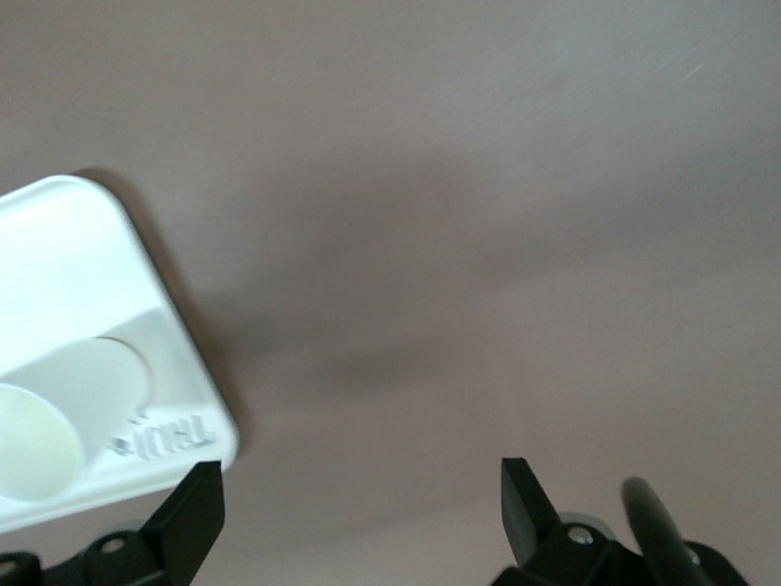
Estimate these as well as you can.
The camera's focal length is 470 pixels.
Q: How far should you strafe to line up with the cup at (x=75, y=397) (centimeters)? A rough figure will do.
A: 16 cm left
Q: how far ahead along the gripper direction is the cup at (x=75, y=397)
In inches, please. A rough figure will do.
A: ~3 in
